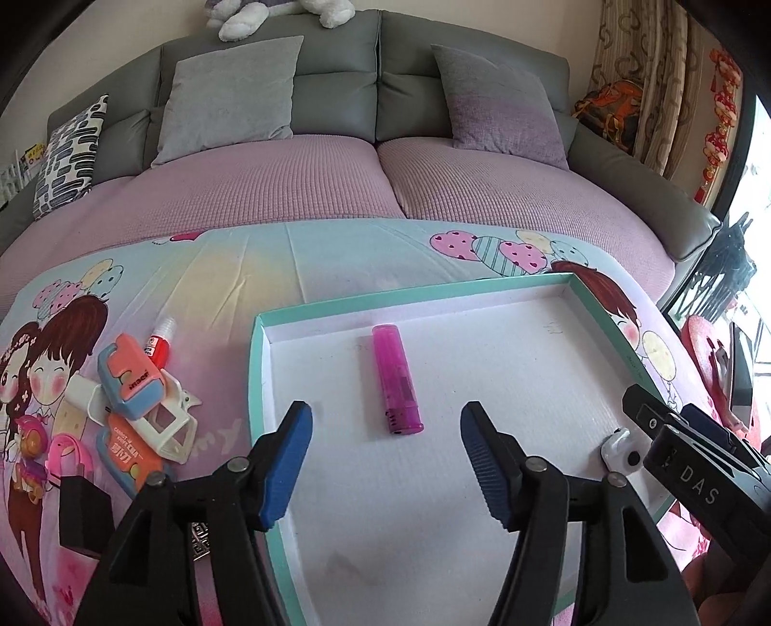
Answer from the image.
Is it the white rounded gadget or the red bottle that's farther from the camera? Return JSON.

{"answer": "red bottle"}

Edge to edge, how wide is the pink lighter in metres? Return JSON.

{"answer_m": 0.020}

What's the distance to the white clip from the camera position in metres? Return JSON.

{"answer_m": 0.139}

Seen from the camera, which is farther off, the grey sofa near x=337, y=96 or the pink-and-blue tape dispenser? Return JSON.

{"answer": "grey sofa"}

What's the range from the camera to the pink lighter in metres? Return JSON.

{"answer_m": 0.185}

